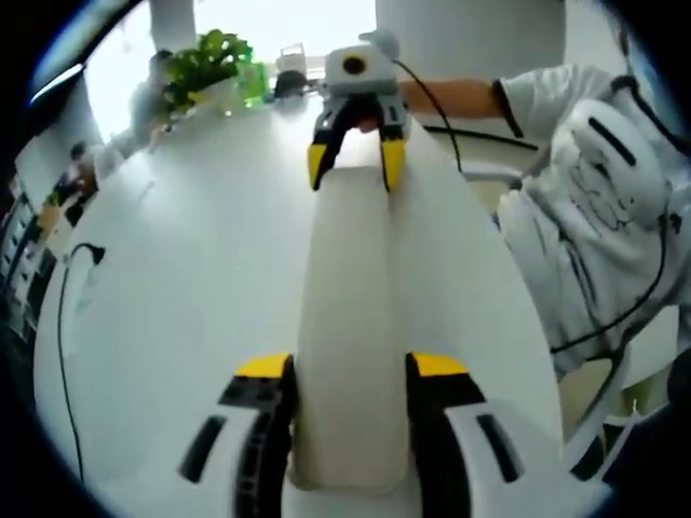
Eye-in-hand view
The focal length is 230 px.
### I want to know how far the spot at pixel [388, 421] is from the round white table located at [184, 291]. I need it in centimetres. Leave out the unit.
20.0

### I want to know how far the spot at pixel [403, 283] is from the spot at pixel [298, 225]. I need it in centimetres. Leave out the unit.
11.2

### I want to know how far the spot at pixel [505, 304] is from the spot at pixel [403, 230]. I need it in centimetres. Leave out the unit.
11.3

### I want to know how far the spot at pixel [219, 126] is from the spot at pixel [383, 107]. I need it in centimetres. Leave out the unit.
54.6

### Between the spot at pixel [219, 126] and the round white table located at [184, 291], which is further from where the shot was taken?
spot at pixel [219, 126]

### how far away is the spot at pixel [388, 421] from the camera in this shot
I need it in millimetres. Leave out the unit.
80

